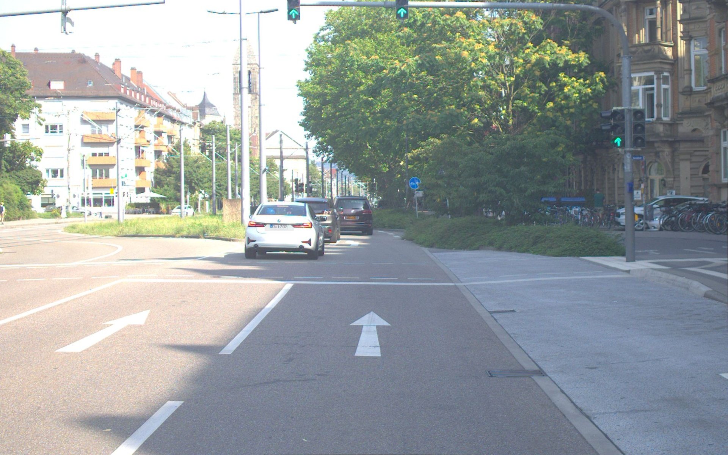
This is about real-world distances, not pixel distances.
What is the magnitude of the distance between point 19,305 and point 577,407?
10506mm

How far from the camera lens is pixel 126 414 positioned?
9.26 meters

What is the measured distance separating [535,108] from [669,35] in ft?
42.3

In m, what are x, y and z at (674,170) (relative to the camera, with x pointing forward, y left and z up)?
(65.94, -15.90, 2.67)

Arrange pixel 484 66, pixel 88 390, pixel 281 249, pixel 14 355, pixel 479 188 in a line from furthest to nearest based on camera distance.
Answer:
1. pixel 484 66
2. pixel 479 188
3. pixel 281 249
4. pixel 14 355
5. pixel 88 390

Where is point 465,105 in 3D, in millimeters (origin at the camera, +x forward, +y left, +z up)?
(67625, -5411, 6085)

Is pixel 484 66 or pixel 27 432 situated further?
pixel 484 66

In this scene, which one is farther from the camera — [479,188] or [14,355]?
[479,188]

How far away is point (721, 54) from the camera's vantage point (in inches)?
1969

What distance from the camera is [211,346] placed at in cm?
1335

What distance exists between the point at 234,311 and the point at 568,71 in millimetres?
56250

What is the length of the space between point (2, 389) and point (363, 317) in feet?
22.3

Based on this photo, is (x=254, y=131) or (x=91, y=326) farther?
(x=254, y=131)

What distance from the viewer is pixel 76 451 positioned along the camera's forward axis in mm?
7924

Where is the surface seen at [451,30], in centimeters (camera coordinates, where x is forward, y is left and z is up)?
(6745, -465, 992)

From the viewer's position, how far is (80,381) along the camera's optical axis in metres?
10.8

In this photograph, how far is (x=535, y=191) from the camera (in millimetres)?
38048

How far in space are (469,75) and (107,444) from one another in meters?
60.3

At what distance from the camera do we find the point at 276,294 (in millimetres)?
20017

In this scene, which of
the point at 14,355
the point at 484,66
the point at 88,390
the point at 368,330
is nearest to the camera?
the point at 88,390

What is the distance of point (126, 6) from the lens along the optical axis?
27088 millimetres

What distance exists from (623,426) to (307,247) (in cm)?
2266

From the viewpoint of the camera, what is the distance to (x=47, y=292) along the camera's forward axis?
2035 centimetres
